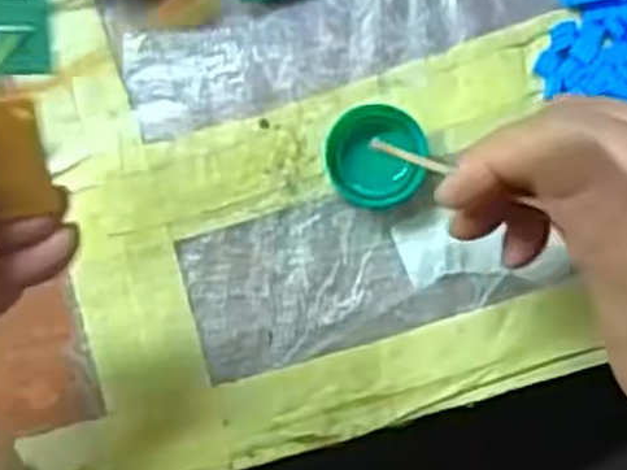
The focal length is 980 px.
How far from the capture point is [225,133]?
0.322 m

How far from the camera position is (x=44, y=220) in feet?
0.792

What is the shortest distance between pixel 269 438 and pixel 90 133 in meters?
0.115

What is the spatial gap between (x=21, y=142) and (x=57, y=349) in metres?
0.110

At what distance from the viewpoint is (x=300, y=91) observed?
0.322 m

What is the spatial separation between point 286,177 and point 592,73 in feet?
0.352

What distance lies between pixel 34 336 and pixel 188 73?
99 mm

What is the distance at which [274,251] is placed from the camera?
1.053 ft

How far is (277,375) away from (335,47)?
110 mm

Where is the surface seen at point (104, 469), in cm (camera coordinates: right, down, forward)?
(-6.7, 7.5, 32.0)

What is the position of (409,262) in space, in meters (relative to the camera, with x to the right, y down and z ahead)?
(0.032, 0.009, 0.322)

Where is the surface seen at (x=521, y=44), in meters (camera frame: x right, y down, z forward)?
(0.070, -0.064, 0.325)

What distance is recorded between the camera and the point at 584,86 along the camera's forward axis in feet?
1.048

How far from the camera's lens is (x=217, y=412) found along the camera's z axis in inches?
12.55

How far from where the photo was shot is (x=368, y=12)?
32.5cm

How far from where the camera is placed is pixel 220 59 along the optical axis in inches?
12.72

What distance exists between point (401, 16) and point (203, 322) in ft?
0.397

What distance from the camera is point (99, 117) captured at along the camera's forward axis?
1.056ft
